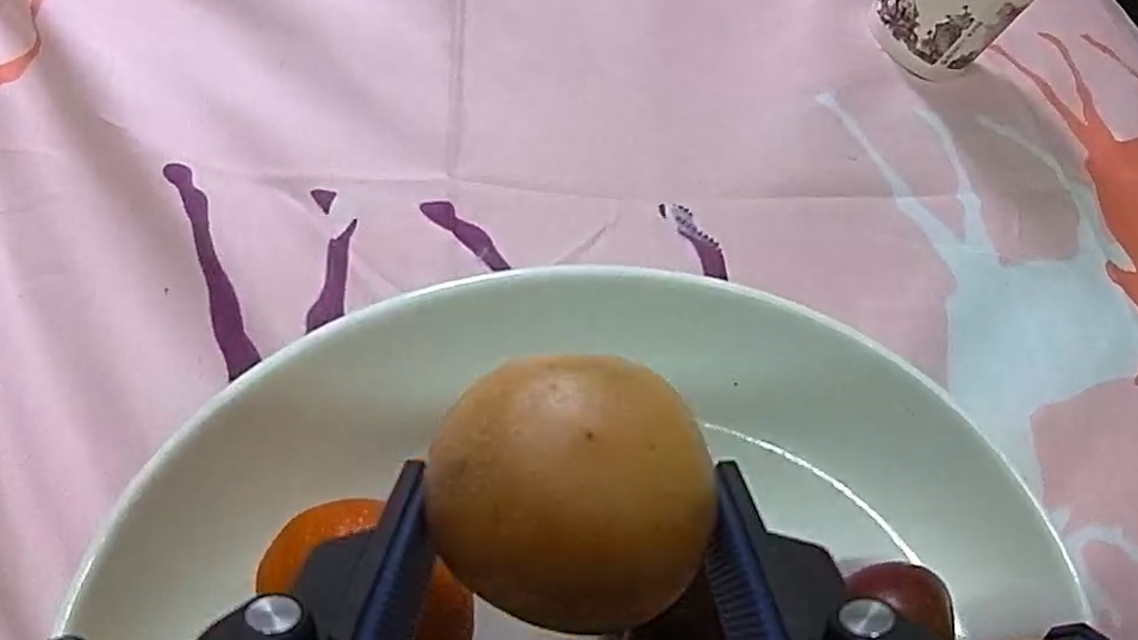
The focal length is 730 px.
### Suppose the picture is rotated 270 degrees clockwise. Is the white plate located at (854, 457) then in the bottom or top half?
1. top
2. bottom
1

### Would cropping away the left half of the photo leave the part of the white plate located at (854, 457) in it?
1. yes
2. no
1

